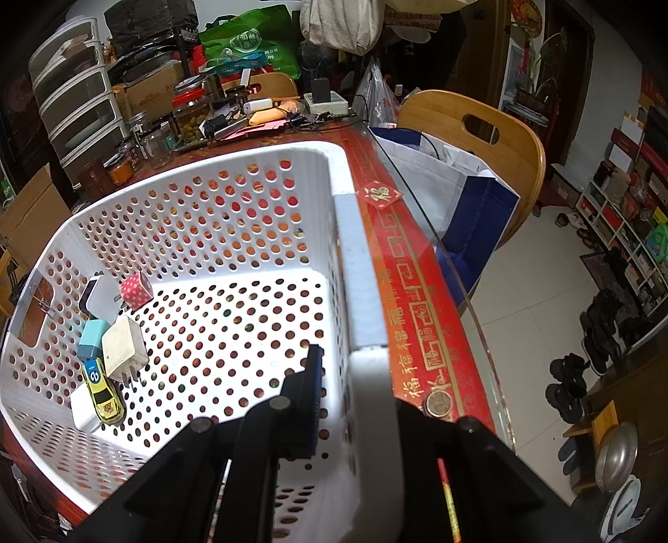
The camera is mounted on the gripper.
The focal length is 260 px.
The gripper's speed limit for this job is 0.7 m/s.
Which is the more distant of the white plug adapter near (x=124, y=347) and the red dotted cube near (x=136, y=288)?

The red dotted cube

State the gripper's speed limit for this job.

0.7 m/s

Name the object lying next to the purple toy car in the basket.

The toy car is yellow, not purple; a white block lies beside it.

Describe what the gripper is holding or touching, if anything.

The gripper doesn't appear to be holding anything; its jaws are open over the edge of the white basket.

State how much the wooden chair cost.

I can't tell the chair's price from a photo.

